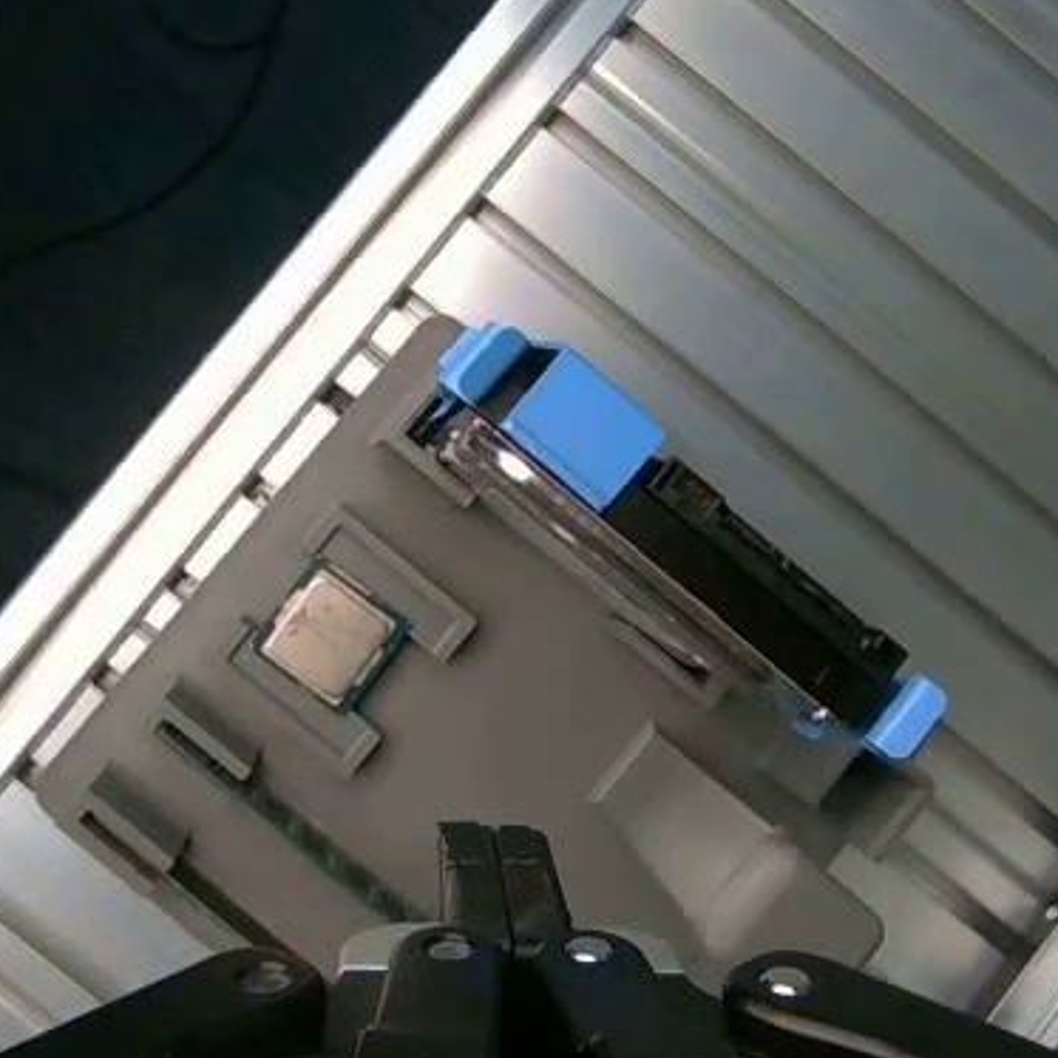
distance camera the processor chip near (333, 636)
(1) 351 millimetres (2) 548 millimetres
(1)
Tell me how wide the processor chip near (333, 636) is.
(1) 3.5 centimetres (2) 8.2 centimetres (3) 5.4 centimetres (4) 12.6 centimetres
(1)
